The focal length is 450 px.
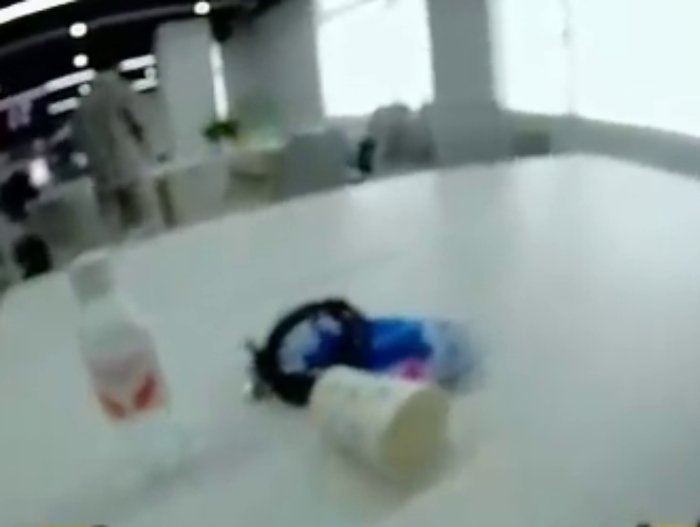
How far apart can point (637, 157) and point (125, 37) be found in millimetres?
5966

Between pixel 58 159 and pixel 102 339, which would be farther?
pixel 58 159

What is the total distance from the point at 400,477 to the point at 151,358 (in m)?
0.194

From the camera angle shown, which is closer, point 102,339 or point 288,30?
point 102,339

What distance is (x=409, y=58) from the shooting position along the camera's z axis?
11.834ft

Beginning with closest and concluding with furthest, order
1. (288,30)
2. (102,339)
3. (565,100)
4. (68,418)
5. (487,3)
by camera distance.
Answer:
(102,339)
(68,418)
(565,100)
(487,3)
(288,30)

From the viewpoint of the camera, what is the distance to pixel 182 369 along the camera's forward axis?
45.8cm

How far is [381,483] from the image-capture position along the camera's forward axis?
28.4 cm

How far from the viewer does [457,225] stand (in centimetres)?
86.2

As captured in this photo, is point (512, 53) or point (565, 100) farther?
point (512, 53)

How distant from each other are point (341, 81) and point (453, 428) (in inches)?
182.57

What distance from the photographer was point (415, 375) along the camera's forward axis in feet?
1.217

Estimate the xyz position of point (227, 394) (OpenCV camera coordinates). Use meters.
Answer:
(-0.119, 0.122, 0.407)

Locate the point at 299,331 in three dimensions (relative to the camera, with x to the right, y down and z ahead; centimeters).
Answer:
(-5.1, 6.6, 44.2)

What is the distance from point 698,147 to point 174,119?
5.440 meters

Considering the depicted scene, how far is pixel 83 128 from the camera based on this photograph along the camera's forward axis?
233.7 cm

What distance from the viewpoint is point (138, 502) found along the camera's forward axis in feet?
0.910

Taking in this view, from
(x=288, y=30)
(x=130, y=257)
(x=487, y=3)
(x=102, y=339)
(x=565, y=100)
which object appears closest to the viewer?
(x=102, y=339)

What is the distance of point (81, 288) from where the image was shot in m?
0.262

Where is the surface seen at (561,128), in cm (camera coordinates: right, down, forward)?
(132.0, -91.5, 257.4)

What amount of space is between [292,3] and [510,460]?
5.710 metres

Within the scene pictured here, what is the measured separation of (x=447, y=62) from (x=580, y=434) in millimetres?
3428

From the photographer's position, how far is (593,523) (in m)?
0.222
